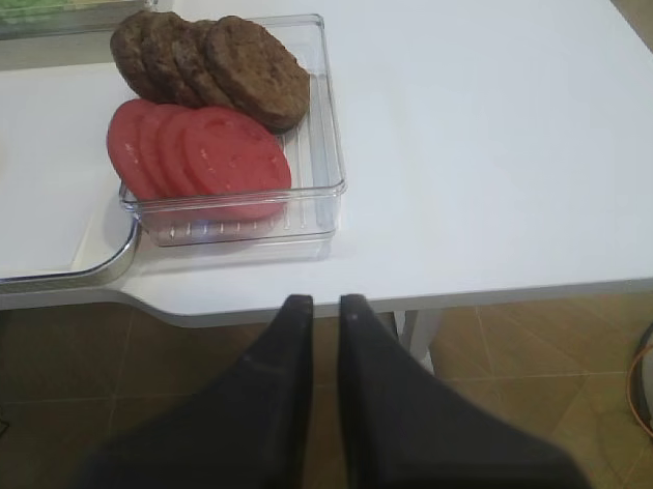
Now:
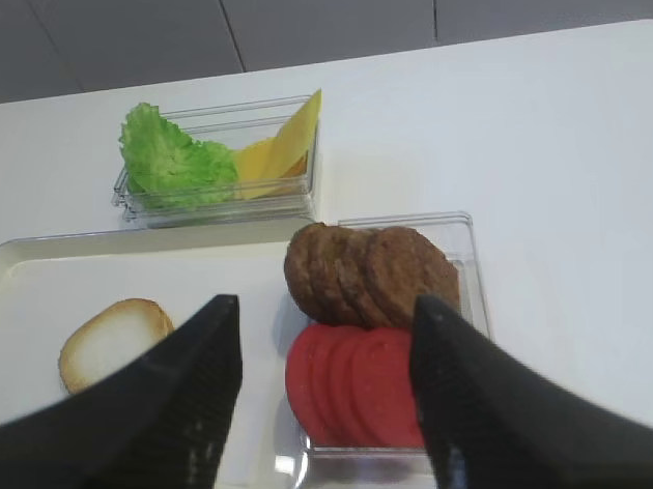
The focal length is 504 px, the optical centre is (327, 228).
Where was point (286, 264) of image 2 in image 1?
[113, 39]
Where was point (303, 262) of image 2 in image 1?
[133, 38]
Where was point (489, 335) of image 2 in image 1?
[335, 134]
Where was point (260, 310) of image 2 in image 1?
[95, 121]
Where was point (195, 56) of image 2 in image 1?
out of view
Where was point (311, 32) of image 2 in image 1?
out of view
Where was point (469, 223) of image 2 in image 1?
[321, 26]
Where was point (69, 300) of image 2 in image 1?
out of view
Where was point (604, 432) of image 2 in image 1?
on the gripper
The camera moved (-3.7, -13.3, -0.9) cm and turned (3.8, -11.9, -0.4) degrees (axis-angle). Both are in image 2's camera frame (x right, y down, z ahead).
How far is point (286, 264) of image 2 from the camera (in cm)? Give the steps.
Match in image 1: (113, 39)
Lens distortion: small
Corrected for the turn = (113, 39) rotated by (-3.8, 11.9, 0.4) degrees = (232, 86)
Parallax in y = 86 - 264 = -178 px
Pixels from centre = 86 - 228 = -142 px
Depth = (focal length * move down - pixels from centre * move ahead) / parallax = (504 * (-13.3) - (-142) * (-0.9)) / (-178) = (-6703.2 - 127.8) / (-178) = -6831 / (-178) = 38.4 cm
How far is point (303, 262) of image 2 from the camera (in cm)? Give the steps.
Match in image 1: (133, 38)
Lens distortion: small
Corrected for the turn = (133, 38) rotated by (-3.8, 11.9, 0.4) degrees = (250, 84)
Parallax in y = 84 - 262 = -178 px
Pixels from centre = 84 - 228 = -144 px
Depth = (focal length * move down - pixels from centre * move ahead) / parallax = (504 * (-13.3) - (-144) * (-0.9)) / (-178) = (-6703.2 - 129.6) / (-178) = -6832.8 / (-178) = 38.4 cm
